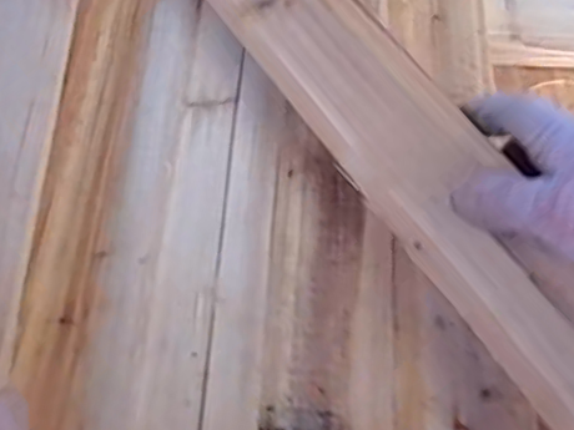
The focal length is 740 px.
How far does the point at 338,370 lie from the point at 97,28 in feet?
1.018

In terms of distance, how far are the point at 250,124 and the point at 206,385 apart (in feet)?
0.601

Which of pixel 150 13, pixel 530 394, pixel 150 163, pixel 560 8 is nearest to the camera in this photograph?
pixel 530 394

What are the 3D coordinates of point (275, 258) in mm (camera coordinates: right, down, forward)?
(-8, 26, 452)

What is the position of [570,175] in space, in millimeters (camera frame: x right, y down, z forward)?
(136, -20, 376)

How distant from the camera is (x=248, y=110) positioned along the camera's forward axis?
0.508 meters

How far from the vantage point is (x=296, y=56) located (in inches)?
19.28

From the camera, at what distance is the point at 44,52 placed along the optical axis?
489 mm

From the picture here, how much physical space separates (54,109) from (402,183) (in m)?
0.226

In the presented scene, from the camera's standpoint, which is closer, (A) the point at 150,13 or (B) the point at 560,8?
(A) the point at 150,13

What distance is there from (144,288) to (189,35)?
0.207 metres

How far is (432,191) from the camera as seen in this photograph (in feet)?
1.405

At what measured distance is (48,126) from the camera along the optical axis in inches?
18.11

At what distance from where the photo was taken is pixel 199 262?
0.448m

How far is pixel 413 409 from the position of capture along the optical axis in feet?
1.346

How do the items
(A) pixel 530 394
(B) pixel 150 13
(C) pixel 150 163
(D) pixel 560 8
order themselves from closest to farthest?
(A) pixel 530 394, (C) pixel 150 163, (B) pixel 150 13, (D) pixel 560 8

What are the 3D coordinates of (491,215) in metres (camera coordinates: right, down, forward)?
(0.103, -0.001, 0.395)

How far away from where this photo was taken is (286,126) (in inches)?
19.73

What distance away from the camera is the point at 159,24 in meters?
0.545

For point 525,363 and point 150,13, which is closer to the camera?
point 525,363

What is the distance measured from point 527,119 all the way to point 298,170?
0.142 meters

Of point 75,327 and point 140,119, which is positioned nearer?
point 75,327

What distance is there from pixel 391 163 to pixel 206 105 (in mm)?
141
